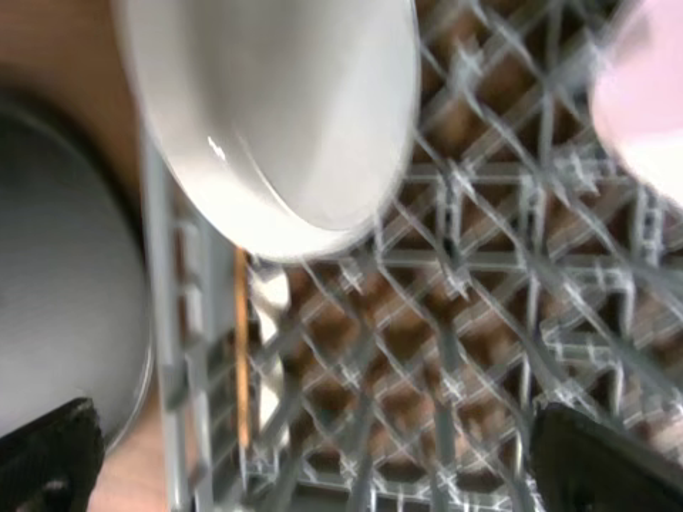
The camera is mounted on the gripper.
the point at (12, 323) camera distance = 407 millimetres
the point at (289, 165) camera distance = 185 millimetres
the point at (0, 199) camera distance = 388 millimetres
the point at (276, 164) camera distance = 179 millimetres
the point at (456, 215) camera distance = 301 millimetres
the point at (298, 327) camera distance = 321 millimetres
